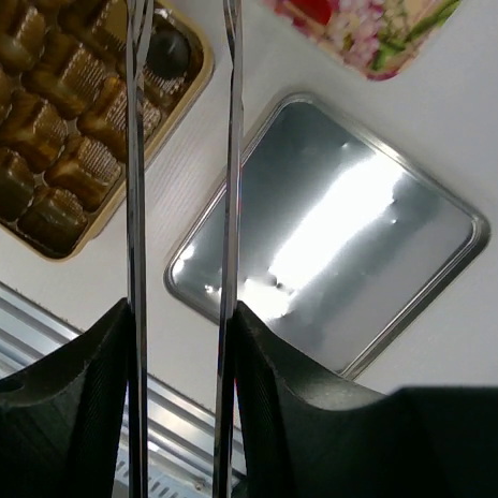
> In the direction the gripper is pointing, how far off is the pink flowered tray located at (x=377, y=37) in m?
0.203 meters
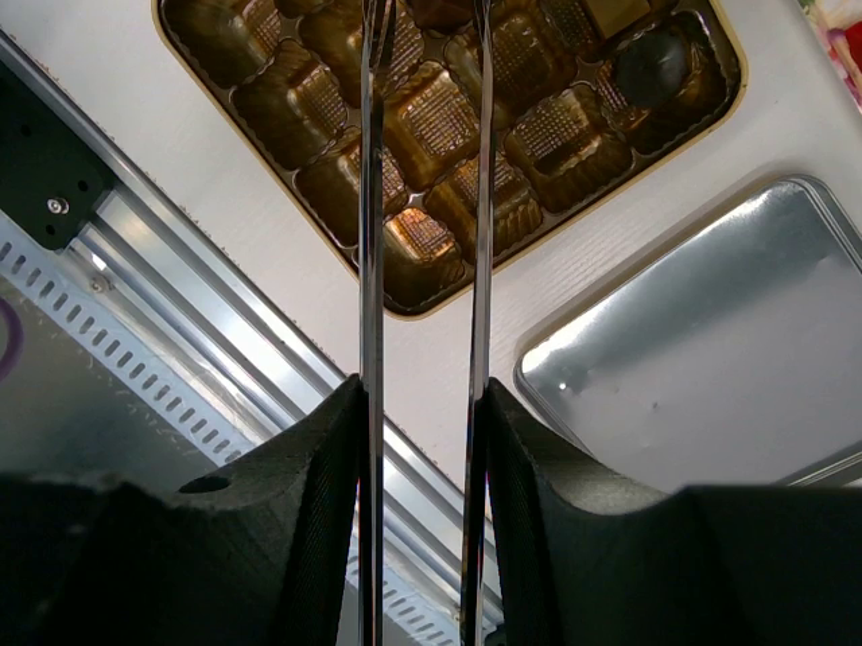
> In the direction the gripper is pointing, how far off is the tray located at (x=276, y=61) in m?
0.152 meters
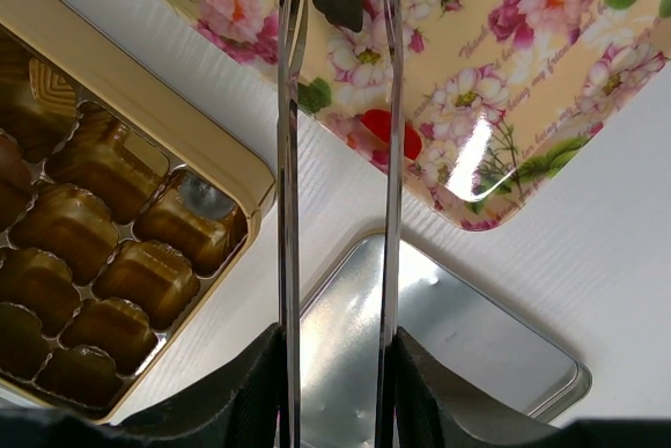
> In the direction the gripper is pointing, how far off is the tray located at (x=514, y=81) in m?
0.127 meters
